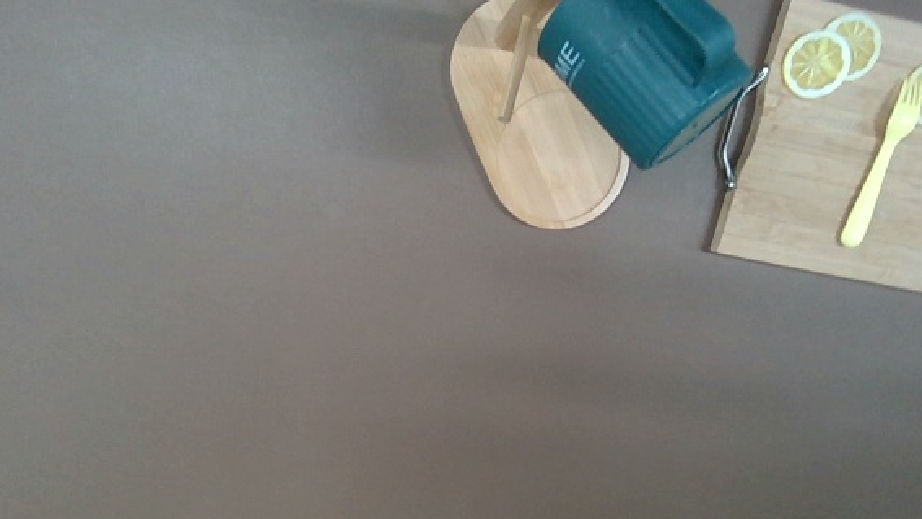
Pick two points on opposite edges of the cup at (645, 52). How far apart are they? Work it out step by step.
Physical size ≈ 8.1 cm
Edge pixels: (585, 105), (704, 0)
Size in the image = sqrt((704 - 585)^2 + (105 - 0)^2) = 159 px
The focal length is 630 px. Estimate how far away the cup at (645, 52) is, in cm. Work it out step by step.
Depth = focal length * physical size / size in the image = 630 * 8.1 / 159 = 32.1 cm
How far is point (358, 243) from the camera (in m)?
0.62
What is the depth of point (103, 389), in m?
0.64
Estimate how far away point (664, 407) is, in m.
0.68
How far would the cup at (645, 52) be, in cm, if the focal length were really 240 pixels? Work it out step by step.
Depth = focal length * physical size / size in the image = 240 * 8.1 / 159 = 12.2 cm
